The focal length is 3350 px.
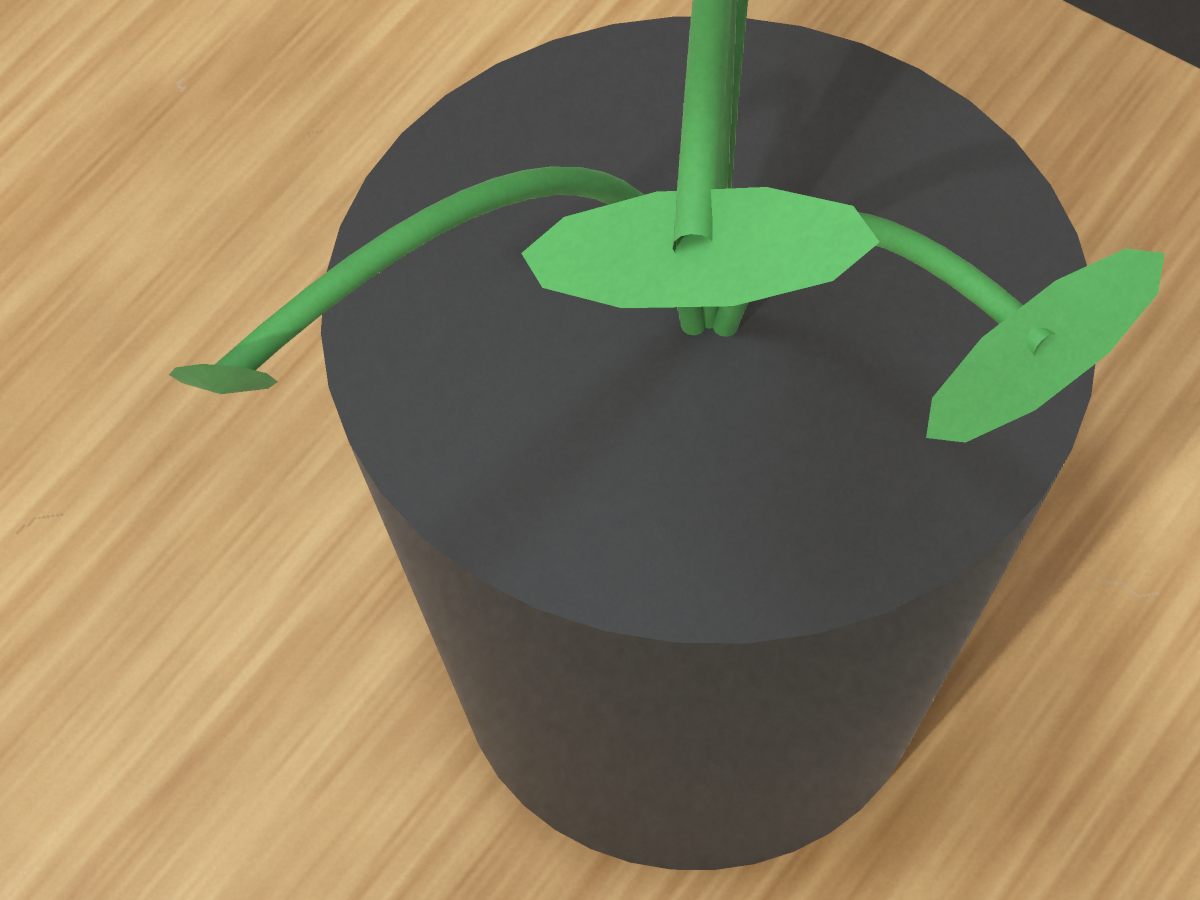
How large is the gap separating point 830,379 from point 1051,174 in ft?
0.585

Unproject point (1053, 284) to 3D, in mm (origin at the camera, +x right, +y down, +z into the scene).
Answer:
(60, -22, 441)

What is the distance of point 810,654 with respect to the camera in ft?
1.644

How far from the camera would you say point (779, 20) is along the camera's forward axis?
2.313ft

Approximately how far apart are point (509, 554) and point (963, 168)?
4.08 inches

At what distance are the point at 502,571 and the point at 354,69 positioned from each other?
0.224m

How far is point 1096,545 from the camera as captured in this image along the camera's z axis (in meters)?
0.632

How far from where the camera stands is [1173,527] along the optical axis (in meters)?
0.635

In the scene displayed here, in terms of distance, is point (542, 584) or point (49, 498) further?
point (49, 498)

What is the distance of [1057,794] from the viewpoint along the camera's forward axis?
0.603m

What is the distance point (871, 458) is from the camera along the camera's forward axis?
511 mm

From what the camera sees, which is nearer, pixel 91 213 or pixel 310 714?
pixel 310 714

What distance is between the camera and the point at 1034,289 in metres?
0.529

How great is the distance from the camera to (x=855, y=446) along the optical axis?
1.681ft

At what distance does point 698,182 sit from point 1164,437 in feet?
1.145

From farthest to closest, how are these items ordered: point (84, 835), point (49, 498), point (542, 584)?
1. point (49, 498)
2. point (84, 835)
3. point (542, 584)

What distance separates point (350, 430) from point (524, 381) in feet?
0.092

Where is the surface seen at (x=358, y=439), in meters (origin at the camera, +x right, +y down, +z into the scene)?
(-0.037, -0.002, 0.513)

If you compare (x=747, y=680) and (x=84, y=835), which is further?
(x=84, y=835)

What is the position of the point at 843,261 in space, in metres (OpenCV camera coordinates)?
(0.022, -0.017, 0.300)

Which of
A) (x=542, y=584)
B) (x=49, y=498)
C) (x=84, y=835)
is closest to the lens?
(x=542, y=584)

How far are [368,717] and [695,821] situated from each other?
74 millimetres

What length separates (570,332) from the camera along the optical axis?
1.720 feet
